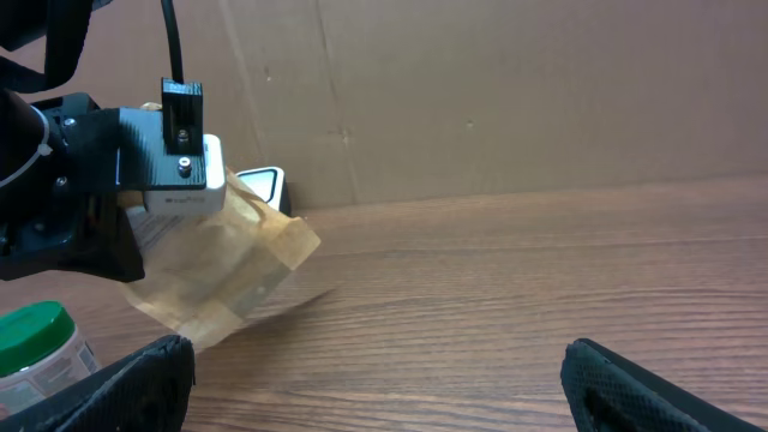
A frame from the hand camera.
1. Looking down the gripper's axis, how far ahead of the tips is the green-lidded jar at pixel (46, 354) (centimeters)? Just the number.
16.6
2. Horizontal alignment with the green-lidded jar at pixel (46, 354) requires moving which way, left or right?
left
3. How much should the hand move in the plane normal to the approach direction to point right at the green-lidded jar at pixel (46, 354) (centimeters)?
left 27.5, down 16.5
